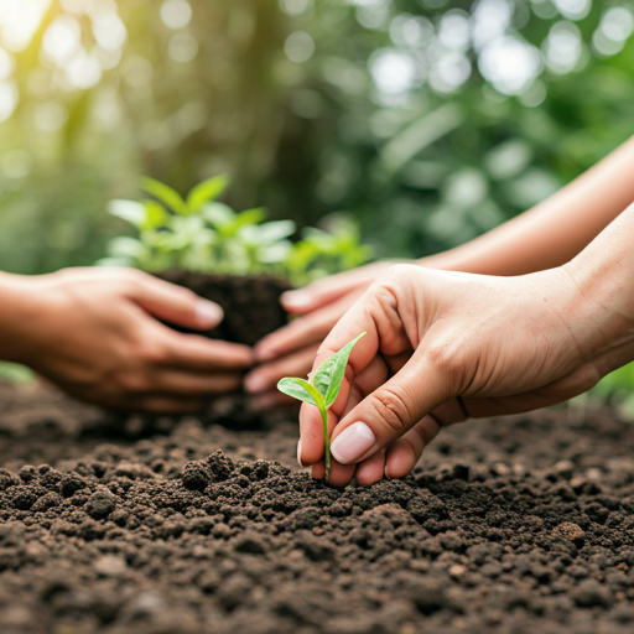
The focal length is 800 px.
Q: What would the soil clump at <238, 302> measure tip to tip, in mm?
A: 94
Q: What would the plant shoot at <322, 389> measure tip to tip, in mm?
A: 65
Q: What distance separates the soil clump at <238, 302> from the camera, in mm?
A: 542
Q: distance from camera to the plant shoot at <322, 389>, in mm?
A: 354
